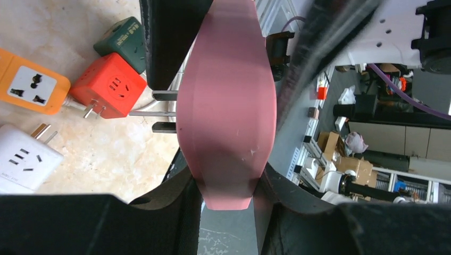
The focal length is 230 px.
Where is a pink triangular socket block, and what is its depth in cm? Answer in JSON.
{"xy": [226, 98], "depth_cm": 6.8}
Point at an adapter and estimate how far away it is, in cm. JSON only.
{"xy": [35, 87], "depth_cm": 24.9}
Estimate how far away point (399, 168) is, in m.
3.427
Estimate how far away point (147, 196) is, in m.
0.077
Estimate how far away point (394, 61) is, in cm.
32.6
